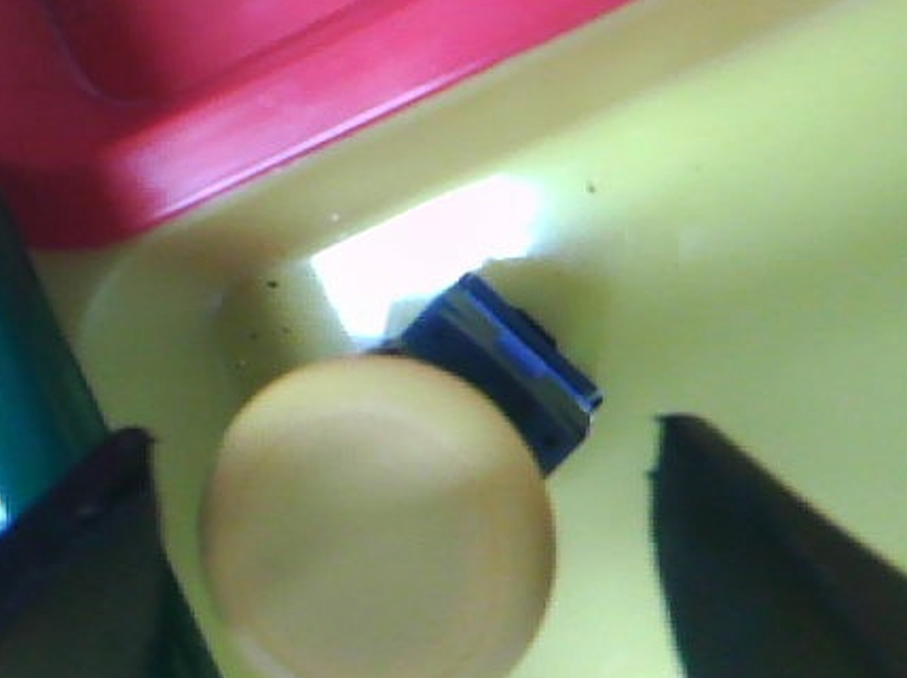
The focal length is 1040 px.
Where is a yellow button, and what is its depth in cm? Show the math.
Pixel: (377, 518)
Edges: (204, 542), (552, 542)
Span in pixels = 552 - 204 = 348 px
Real span ≈ 3.7 cm
Depth = focal length × real span / span in pixels = 1040 × 3.7 / 348 = 11.1 cm
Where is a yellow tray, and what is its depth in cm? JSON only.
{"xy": [781, 191], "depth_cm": 17.2}
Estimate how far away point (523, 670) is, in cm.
18.4
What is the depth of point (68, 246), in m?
0.158
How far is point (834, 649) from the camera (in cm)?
7.4
